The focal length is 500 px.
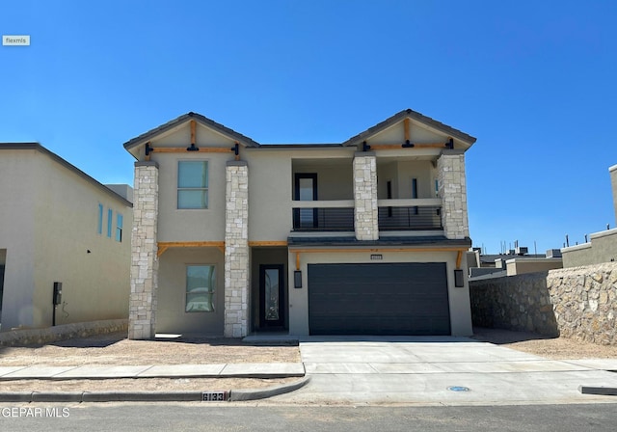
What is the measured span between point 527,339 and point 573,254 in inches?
392

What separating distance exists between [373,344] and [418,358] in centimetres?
272

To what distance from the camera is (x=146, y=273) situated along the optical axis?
16.9m

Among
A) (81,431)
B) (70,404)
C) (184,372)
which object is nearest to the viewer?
(81,431)

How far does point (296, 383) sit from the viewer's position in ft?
29.0

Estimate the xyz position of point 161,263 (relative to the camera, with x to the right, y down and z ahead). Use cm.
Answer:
(-563, 183, 1911)

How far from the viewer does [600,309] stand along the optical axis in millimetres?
12852

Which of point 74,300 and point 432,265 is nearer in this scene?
point 432,265

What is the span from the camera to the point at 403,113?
17.4m

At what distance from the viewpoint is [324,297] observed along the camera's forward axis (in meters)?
16.9

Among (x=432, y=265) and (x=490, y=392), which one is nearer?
(x=490, y=392)

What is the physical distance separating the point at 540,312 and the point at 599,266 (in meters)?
2.94

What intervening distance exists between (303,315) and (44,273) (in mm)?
9135

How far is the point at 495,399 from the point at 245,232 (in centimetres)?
1073

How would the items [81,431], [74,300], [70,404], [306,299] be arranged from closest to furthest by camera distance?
[81,431] → [70,404] → [306,299] → [74,300]

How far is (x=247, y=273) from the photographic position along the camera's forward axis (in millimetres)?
17047

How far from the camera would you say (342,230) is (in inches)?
683

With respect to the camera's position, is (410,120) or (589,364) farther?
(410,120)

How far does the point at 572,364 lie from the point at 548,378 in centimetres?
163

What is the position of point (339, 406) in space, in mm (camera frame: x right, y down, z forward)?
(477, 2899, 7598)

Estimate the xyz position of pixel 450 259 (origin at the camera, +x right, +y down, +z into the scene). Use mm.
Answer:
(4826, 1489, 16938)

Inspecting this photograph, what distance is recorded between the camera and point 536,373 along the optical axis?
9836mm

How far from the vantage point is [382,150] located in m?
17.6
